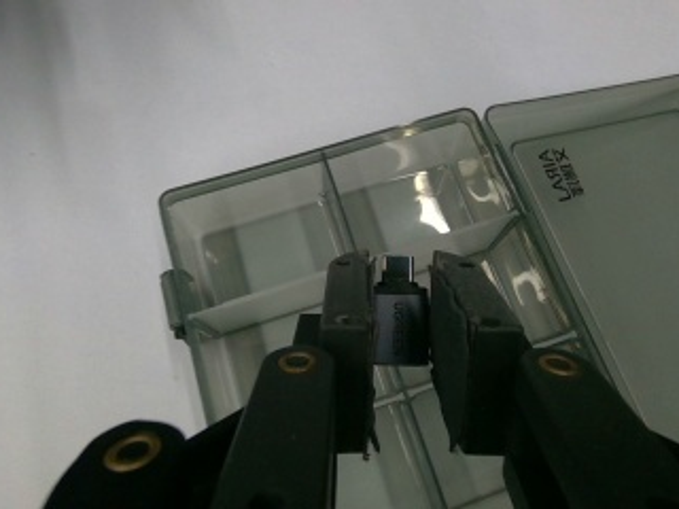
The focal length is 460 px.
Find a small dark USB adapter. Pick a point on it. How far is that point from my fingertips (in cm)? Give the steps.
Where the fingertips would meet: at (390, 281), depth ≈ 11.2 cm
Small dark USB adapter: at (399, 295), depth ≈ 9.2 cm
Ahead = object depth - fingertip depth = 9.2 - 11.2 = -2.0 cm
Right of the fingertips ≈ 0.0 cm
Down from the fingertips ≈ 0.2 cm
Total distance = sqrt(ahead^2 + right^2 + down^2) = sqrt((-2.0)^2 + 0.0^2 + 0.2^2) = 2.0 cm
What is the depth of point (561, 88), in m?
0.24
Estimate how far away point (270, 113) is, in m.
0.23
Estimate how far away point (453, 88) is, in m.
0.24
